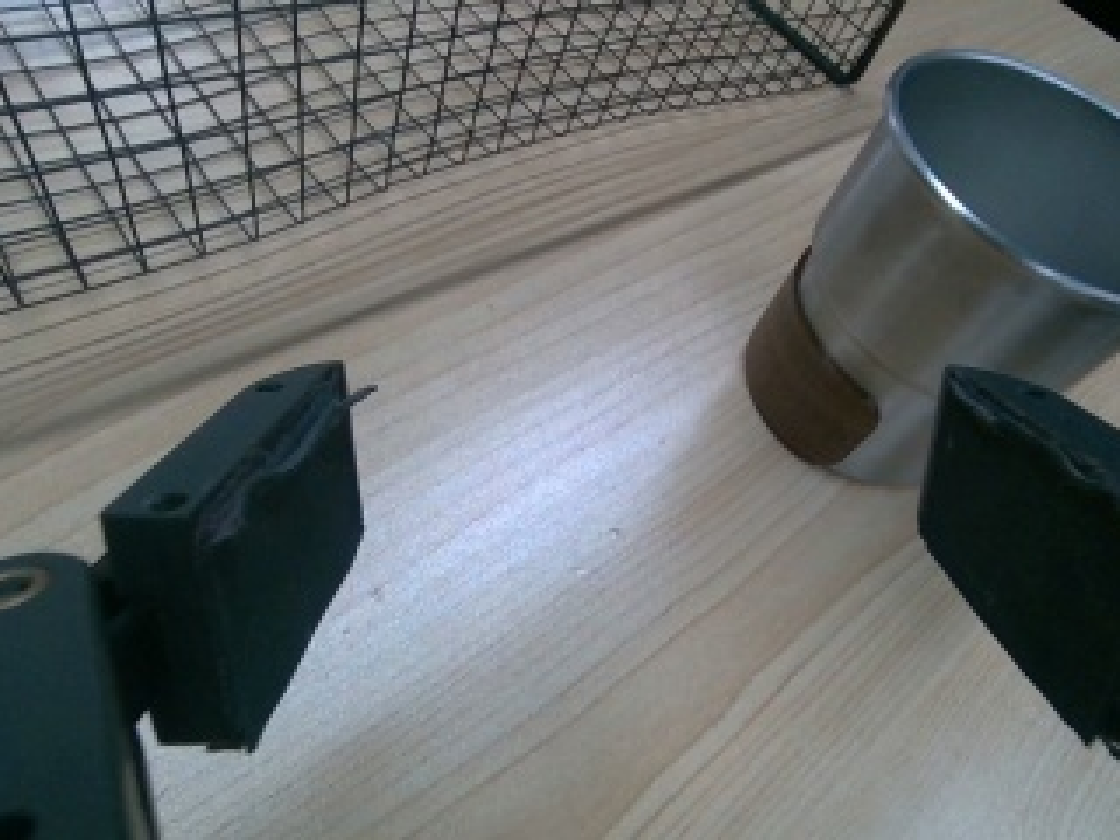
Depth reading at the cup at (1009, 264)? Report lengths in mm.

approximately 137 millimetres

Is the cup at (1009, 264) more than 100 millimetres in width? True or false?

false

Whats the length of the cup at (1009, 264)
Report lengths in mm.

approximately 104 millimetres

